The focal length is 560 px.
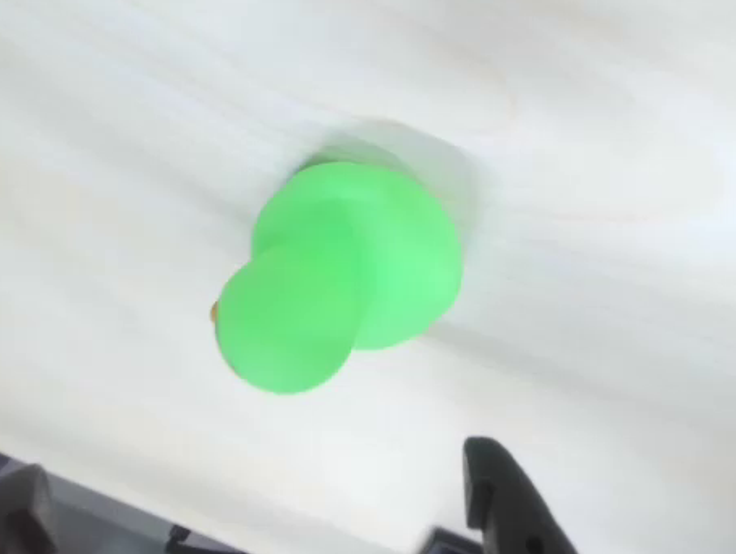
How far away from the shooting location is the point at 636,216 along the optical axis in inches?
7.12

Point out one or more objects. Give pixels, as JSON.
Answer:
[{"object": "green duck", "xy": [346, 276]}]

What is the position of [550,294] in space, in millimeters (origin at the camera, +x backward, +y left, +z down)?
(-196, -63, 6)

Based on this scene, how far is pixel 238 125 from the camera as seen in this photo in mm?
198

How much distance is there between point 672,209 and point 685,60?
0.043 metres

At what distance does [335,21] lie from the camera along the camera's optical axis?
0.181 m

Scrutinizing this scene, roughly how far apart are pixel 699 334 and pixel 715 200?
0.044 m

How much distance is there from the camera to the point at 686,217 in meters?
0.177

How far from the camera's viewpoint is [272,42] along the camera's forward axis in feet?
0.612

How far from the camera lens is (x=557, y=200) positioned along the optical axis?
0.606 ft

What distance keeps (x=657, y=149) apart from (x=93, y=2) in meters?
0.192

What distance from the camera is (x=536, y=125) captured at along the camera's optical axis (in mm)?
179

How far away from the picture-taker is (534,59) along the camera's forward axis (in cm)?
17.3

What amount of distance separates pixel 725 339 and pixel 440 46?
13.1cm

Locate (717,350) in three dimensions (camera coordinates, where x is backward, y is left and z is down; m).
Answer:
(-0.186, -0.114, 0.024)
